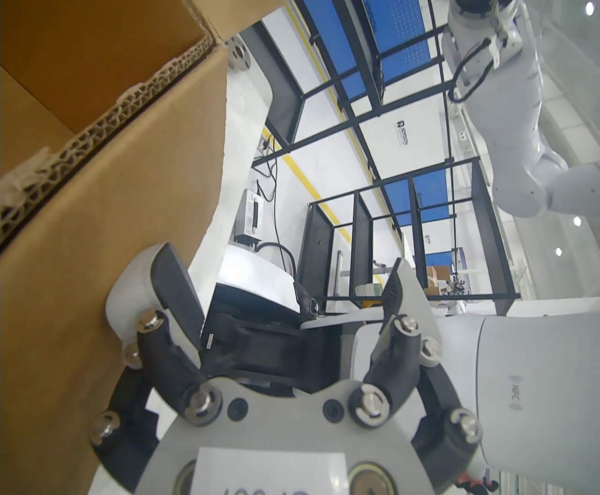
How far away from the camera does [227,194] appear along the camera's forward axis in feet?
1.064

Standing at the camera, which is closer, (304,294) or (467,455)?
(467,455)

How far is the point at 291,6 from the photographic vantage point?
6.488 ft

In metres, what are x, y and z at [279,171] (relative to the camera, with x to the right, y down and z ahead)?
(-0.051, -0.550, 1.547)

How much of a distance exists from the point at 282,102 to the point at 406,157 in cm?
306.9

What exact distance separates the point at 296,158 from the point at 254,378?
159.8 centimetres

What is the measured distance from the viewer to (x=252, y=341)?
68.3 centimetres

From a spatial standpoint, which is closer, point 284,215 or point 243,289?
point 243,289

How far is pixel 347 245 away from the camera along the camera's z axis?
2.268m

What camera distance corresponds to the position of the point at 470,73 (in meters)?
0.298

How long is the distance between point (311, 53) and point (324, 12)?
35.0 cm

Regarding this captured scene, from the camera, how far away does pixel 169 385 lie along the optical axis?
68 mm

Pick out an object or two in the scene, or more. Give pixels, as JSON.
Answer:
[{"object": "brown box wall", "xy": [93, 211]}]

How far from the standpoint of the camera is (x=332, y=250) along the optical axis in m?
1.900

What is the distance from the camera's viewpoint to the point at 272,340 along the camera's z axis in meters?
0.703

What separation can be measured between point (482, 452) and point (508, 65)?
1.732ft

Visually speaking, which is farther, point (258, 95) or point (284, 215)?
point (284, 215)

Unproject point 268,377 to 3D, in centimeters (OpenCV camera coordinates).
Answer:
(-5.3, 36.7, 65.0)
